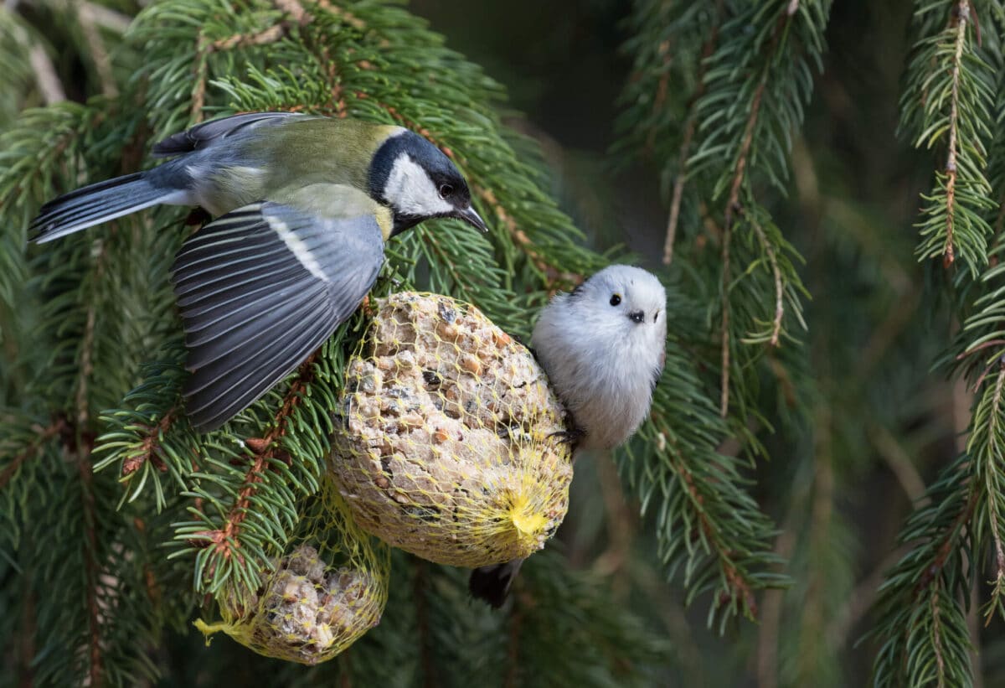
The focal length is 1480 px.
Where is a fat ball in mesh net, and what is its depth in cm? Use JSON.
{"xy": [449, 437], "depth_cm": 41.0}
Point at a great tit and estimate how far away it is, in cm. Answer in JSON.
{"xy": [272, 237], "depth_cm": 44.5}
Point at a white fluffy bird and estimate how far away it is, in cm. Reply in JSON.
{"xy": [596, 368], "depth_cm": 44.2}
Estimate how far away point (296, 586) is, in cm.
41.3
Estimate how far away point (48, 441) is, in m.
0.493
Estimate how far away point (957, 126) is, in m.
0.441
